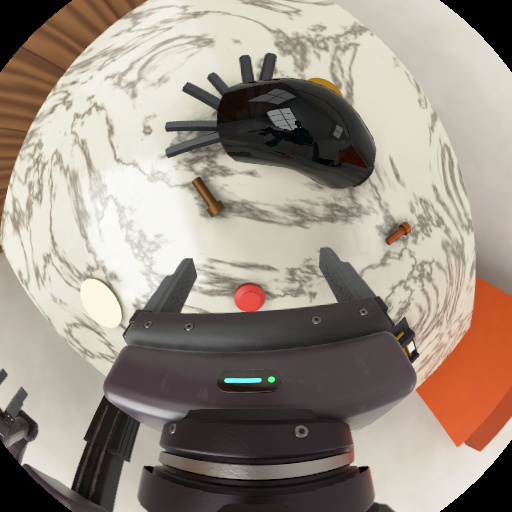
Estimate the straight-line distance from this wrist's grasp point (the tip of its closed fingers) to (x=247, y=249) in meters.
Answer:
0.064

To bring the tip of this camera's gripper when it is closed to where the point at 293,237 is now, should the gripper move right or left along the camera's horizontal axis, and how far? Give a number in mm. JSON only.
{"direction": "right", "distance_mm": 45}

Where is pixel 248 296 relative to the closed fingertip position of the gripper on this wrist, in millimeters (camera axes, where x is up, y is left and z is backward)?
(-44, 10, -65)

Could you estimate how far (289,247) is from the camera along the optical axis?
0.230 m

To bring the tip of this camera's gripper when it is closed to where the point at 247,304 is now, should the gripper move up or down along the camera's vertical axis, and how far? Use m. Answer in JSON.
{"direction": "down", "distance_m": 0.055}

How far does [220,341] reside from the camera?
6.3cm

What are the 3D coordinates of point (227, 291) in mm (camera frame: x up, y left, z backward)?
(-46, 37, -239)

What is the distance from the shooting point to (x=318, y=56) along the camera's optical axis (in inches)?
5.92

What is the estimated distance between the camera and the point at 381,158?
0.667 feet

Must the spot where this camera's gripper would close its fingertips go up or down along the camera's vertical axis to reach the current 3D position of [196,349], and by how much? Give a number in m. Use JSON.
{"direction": "down", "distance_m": 0.028}

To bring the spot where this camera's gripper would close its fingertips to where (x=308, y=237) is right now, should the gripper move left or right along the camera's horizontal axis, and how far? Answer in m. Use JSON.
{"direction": "right", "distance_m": 0.065}

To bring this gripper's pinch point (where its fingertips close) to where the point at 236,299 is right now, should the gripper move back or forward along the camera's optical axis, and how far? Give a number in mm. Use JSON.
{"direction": "forward", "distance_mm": 69}

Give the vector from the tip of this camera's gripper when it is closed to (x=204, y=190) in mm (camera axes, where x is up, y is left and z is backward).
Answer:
(75, 55, -25)

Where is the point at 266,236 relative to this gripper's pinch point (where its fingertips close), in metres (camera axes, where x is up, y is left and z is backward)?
(0.029, -0.012, -0.059)

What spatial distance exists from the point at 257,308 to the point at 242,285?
0.037 m

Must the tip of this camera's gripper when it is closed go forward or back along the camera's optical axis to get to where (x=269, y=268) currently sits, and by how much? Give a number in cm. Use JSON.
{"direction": "forward", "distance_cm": 7.2}

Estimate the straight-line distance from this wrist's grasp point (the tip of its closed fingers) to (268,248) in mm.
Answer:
67

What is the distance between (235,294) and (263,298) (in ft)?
0.117

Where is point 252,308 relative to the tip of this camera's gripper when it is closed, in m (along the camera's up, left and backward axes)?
(-0.061, 0.005, -0.070)

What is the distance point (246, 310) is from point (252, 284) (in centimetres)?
3.7
